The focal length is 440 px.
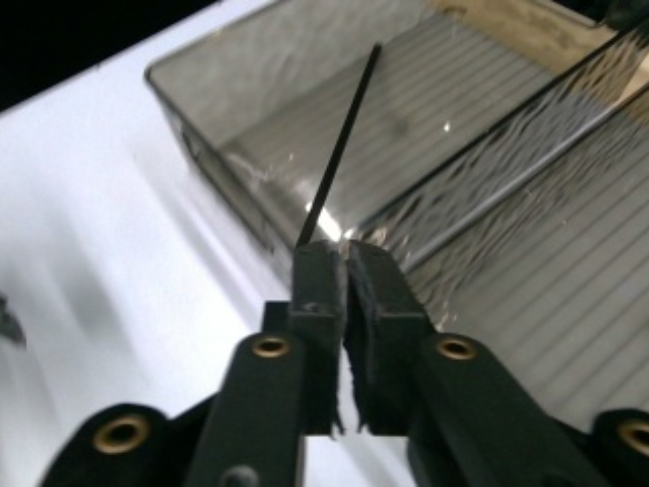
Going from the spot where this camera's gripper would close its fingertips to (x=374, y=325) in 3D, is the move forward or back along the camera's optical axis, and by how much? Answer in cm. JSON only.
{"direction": "back", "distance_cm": 3.8}

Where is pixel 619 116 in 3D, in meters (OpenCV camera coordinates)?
(0.133, -0.058, 0.209)

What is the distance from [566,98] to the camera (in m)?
0.23

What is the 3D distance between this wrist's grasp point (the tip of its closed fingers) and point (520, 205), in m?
0.13

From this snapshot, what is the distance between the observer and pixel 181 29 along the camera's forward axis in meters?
0.38

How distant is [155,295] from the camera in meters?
0.25

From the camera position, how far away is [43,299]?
25.8 cm

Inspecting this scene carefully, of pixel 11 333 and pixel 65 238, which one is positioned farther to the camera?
pixel 65 238

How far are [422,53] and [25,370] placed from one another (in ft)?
1.11

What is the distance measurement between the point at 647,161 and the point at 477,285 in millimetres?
135

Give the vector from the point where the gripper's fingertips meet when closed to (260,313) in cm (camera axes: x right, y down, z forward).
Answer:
(-3.7, 3.2, 13.1)

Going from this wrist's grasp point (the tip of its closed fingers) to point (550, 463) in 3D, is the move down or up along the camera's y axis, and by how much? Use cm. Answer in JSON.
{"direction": "down", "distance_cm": 1.7}

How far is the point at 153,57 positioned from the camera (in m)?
0.37

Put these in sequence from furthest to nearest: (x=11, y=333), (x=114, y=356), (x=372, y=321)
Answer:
(x=114, y=356)
(x=11, y=333)
(x=372, y=321)

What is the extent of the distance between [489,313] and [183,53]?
0.22m

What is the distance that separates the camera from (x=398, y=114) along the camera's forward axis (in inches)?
12.14

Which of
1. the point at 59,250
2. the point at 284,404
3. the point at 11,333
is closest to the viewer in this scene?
the point at 284,404

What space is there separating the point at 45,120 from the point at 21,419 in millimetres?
233

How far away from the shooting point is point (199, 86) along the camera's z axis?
0.866 ft

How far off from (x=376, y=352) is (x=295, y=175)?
22.4 centimetres

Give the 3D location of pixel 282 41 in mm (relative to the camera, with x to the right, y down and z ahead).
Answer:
(-27, -130, 283)

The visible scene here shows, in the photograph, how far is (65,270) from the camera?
26.7 cm

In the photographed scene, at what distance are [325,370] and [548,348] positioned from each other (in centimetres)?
18.5

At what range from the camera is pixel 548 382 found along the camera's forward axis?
21.4 centimetres

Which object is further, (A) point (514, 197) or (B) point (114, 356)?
(B) point (114, 356)

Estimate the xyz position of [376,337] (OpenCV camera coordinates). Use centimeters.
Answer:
(0.8, 1.6, 7.5)

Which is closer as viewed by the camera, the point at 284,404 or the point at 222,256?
the point at 284,404
